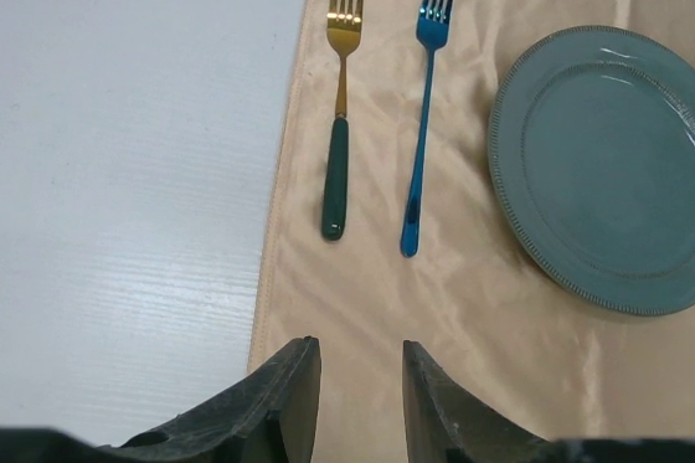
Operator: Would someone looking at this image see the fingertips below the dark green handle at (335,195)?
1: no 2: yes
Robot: 2
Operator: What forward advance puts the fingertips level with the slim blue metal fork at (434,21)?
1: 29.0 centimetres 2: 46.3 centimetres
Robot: 1
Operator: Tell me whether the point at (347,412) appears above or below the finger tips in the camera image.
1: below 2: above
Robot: 1
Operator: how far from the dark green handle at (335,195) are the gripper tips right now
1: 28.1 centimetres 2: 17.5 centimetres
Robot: 2
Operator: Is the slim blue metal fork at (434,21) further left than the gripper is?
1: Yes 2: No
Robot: 2
